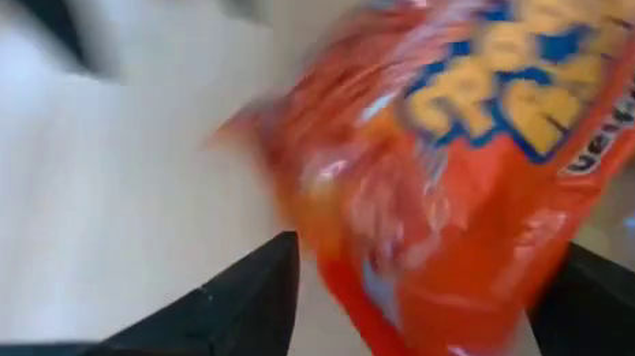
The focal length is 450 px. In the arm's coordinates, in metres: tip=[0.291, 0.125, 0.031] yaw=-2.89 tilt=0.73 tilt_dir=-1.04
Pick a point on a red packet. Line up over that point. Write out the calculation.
Red packet: at (470, 137)
Where the gripper would land: (401, 255)
Gap right in the picture ≈ 0.019 m
Gap up in the picture ≈ 0.021 m
Picture right, in the arm's axes = (cos(yaw), sin(yaw)) = (cos(-2.89), sin(-2.89)) = (-0.969, -0.249)
Picture up, in the arm's axes = (-sin(yaw), cos(yaw)) = (0.249, -0.969)
Move = gap right · picture right + gap up · picture up = 0.019 · (-0.969, -0.249) + 0.021 · (0.249, -0.969) = (-0.013, -0.025) m
Goal = tip + move = (0.291, 0.125) + (-0.013, -0.025) = (0.278, 0.100) m
Length of the move = √((-0.013)² + (-0.025)²) = 0.028 m
Lined up to begin with (within 0.02 m)? 0.028 ≥ 0.02, so no
